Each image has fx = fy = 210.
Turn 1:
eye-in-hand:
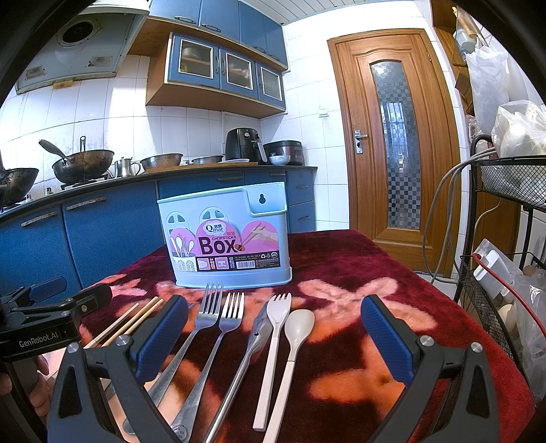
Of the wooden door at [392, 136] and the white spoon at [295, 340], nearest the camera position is the white spoon.
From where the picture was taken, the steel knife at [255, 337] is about 17 cm away.
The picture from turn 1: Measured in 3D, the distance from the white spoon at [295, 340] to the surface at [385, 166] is 148 cm.
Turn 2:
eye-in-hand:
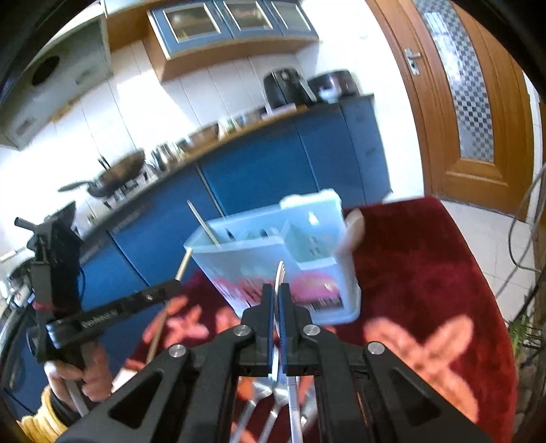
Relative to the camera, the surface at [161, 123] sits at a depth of 93 cm.
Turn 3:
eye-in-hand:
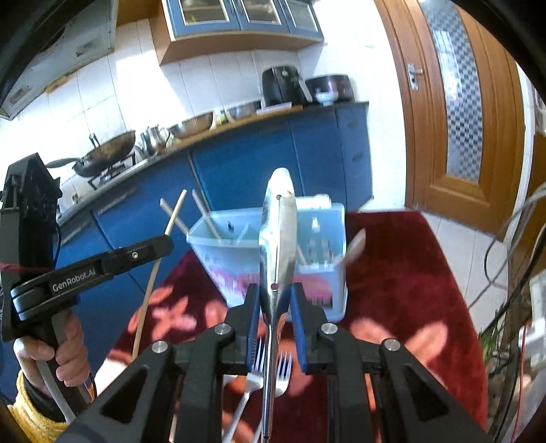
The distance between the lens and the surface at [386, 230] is 38 cm.
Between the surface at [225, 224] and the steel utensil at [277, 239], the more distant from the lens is the surface at [225, 224].
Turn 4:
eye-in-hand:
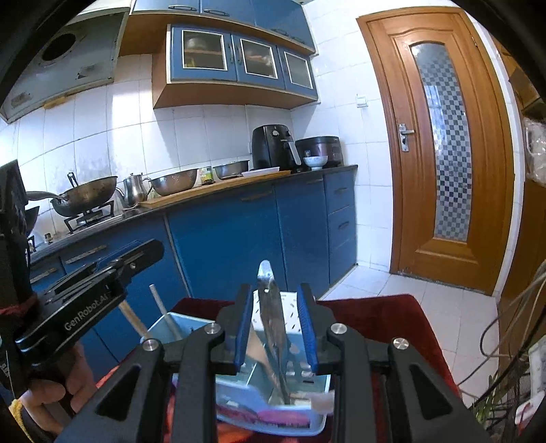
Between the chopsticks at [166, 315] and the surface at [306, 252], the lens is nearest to the chopsticks at [166, 315].
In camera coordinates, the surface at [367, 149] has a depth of 123 cm.
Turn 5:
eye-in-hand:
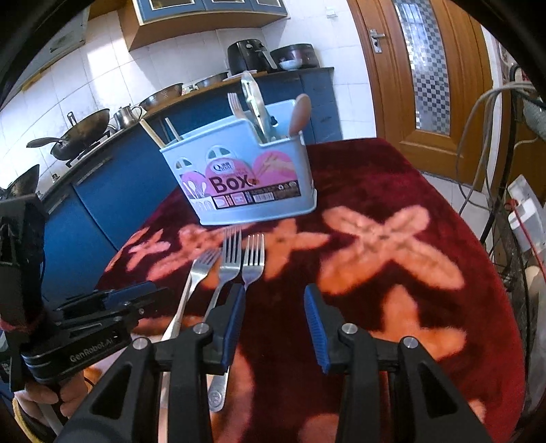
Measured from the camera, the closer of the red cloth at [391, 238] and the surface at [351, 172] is the red cloth at [391, 238].
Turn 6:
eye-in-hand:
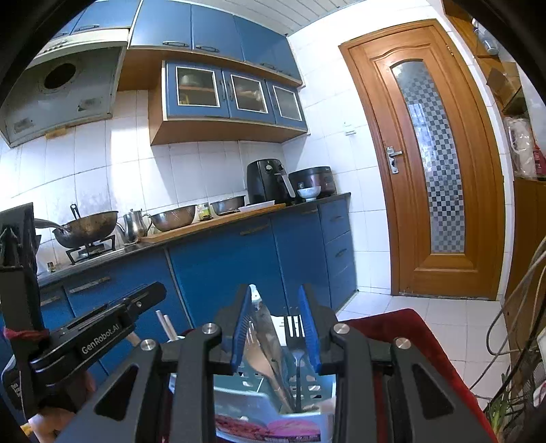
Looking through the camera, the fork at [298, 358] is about 18 cm away.
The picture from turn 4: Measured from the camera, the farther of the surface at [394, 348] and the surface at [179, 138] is the surface at [179, 138].
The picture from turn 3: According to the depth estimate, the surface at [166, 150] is 58 cm from the camera.
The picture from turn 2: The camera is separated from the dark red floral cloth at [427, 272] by 23 cm.
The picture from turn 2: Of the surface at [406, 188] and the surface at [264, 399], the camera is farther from the surface at [406, 188].
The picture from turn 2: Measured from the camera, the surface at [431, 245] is 27 cm away.
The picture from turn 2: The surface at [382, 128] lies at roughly 120 cm from the camera.
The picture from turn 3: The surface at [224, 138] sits 68 cm from the camera.
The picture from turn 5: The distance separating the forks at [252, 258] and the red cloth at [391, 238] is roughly 15 cm.
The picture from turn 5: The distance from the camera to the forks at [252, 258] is 23 cm.
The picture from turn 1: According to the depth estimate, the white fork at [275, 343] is 16 cm from the camera.
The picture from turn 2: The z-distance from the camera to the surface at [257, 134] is 75 cm.
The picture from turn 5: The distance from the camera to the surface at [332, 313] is 9 cm.
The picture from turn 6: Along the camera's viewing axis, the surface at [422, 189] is 104 cm out.
